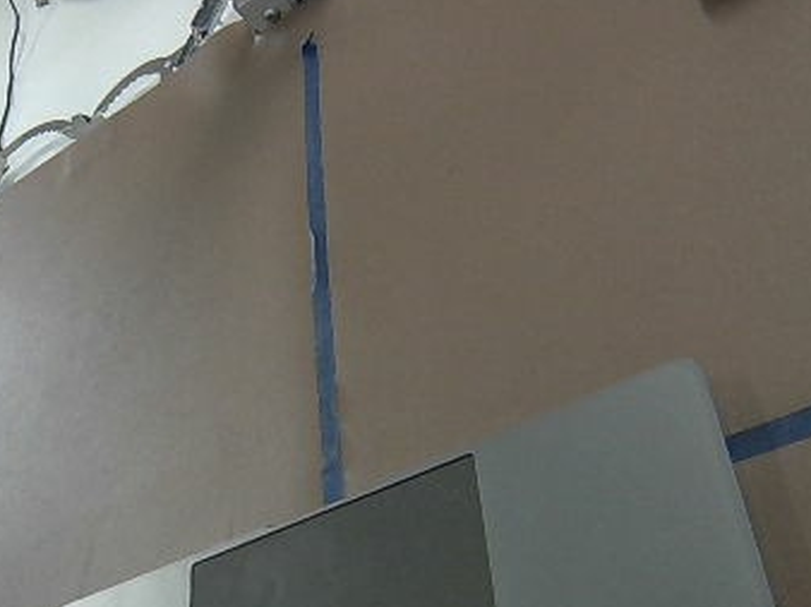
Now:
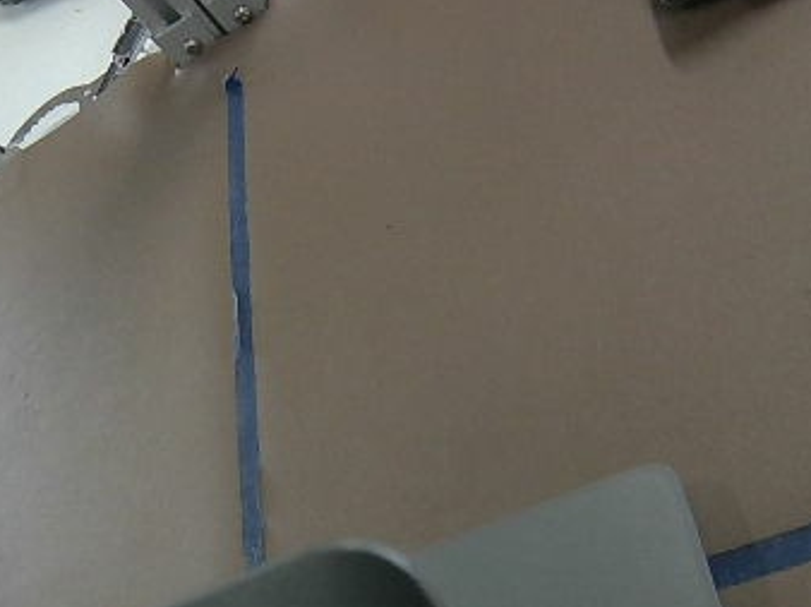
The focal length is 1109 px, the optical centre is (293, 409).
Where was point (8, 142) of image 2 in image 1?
[93, 112]
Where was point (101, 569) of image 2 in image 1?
[195, 475]
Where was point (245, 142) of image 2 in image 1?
[320, 100]
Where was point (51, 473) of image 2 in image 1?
[147, 397]
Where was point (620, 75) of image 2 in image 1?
[661, 29]
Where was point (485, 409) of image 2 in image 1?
[536, 323]
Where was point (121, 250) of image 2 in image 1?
[207, 200]
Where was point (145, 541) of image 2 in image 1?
[233, 449]
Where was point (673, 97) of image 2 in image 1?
[707, 46]
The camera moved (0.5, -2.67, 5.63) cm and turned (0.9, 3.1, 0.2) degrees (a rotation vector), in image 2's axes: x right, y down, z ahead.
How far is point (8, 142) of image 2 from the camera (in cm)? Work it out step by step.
In image 1: (93, 112)
Lens distortion: small
Corrected for the turn = (93, 112) rotated by (-0.9, -3.1, -0.2) degrees = (30, 128)
Disparity in x = 30 - 8 = 22 px
Pixels from centre = 30 - 293 = -263 px
Depth = (focal length · move right - pixels from centre · move ahead) / disparity = (1109 · 0.5 - (-263) · 5.63) / 22 = (554.5 - (-1480.69)) / 22 = 2035.19 / 22 = 92.5 cm
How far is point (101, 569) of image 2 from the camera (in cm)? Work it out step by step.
In image 1: (195, 475)
Lens distortion: small
Corrected for the turn = (195, 475) rotated by (-0.9, -3.1, -0.2) degrees = (134, 493)
Disparity in y = 493 - 569 = -76 px
Pixels from centre = 493 - 409 = 84 px
Depth = (focal length · move down - pixels from centre · move ahead) / disparity = (1109 · (-2.67) - 84 · 5.63) / (-76) = (-2961.03 - 472.92) / (-76) = -3433.95 / (-76) = 45.2 cm
